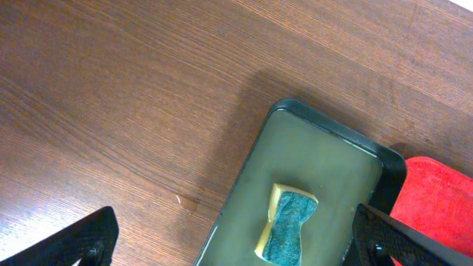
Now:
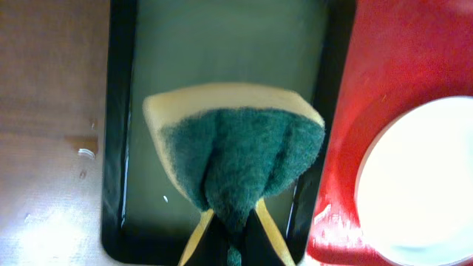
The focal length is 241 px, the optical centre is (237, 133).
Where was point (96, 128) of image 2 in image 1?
[201, 194]
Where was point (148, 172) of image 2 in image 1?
[224, 239]
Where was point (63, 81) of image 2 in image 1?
[193, 156]
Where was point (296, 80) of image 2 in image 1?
[348, 206]
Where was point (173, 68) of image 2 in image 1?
[269, 172]
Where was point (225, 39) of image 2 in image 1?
[309, 164]
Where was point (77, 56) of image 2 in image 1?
[209, 143]
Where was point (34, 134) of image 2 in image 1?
[158, 184]
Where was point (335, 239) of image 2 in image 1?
out of view
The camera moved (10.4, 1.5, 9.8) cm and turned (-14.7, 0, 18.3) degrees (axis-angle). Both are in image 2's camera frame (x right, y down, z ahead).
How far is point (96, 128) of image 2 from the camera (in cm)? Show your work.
Match in image 1: (201, 194)
Lens distortion: small
Without the rotation = (201, 194) rotated by (14.7, 0, -18.3) degrees = (213, 140)
Parallax in x = 213 - 96 = 117 px
Pixels from centre = 213 - 237 = -24 px
Depth = (focal length * move right - pixels from centre * move ahead) / parallax = (241 * 10.4 - (-24) * 9.8) / 117 = (2506.4 - (-235.2)) / 117 = 2741.6 / 117 = 23.4 cm
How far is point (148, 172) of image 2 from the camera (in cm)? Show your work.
Match in image 1: (224, 239)
Lens distortion: small
Without the rotation = (224, 239) rotated by (14.7, 0, -18.3) degrees = (247, 171)
Parallax in x = 247 - 148 = 99 px
Pixels from centre = 247 - 237 = 10 px
Depth = (focal length * move right - pixels from centre * move ahead) / parallax = (241 * 10.4 - 10 * 9.8) / 99 = (2506.4 - 98) / 99 = 2408.4 / 99 = 24.3 cm
